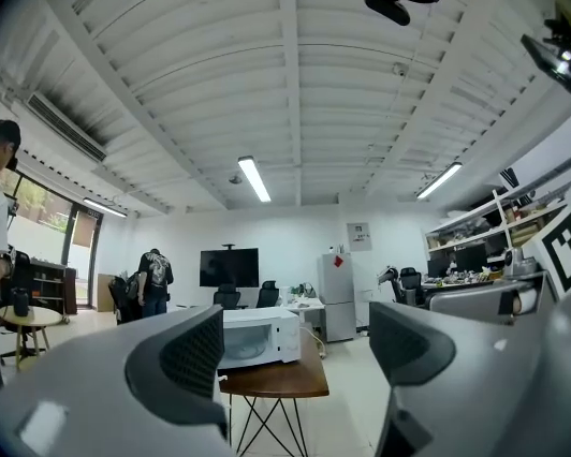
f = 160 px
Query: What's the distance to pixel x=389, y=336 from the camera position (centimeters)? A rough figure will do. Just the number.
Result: 6
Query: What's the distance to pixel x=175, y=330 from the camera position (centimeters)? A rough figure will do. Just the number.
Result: 5
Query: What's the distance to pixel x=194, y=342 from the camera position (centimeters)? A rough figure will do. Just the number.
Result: 6
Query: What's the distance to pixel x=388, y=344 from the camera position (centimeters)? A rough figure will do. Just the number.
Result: 6
